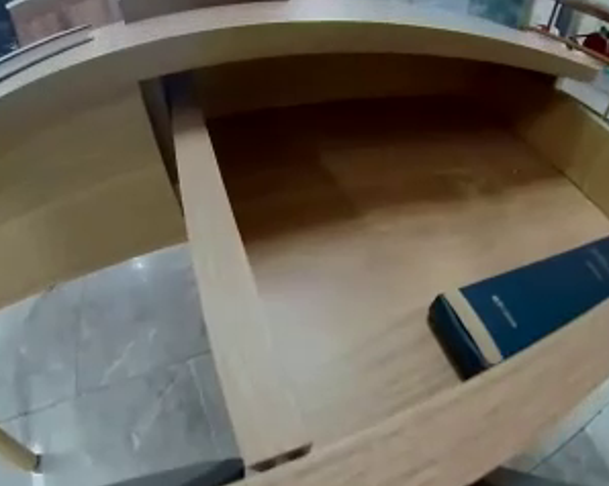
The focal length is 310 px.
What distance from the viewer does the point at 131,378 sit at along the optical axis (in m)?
0.449

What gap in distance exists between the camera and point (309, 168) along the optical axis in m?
0.223

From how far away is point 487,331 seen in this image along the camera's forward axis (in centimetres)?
12.1

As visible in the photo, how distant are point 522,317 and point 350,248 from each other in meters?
0.098

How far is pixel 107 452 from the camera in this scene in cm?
35.6

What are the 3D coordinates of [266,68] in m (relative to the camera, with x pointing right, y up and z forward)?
(-0.033, 0.149, 0.254)

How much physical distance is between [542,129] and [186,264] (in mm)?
635

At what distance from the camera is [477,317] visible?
126mm

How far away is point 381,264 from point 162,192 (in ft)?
0.464

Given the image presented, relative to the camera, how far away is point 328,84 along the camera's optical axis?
280 mm

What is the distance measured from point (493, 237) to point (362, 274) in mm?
99

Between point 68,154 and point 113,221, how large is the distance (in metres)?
0.053

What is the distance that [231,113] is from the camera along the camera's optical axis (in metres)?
0.271

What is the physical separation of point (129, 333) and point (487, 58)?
0.622 m

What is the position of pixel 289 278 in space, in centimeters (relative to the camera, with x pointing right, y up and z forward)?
(-0.8, -1.9, 16.1)

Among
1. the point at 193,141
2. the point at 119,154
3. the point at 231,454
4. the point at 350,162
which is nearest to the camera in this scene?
the point at 193,141

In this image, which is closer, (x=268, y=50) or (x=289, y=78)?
(x=268, y=50)

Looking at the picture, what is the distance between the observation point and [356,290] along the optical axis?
0.511ft

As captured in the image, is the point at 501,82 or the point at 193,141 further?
the point at 501,82

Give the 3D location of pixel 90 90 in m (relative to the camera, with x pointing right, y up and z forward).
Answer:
(-0.089, 0.067, 0.114)

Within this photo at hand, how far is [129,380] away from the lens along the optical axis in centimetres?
44.6

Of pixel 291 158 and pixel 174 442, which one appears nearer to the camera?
pixel 291 158

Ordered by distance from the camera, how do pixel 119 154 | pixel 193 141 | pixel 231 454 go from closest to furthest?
pixel 193 141 → pixel 119 154 → pixel 231 454
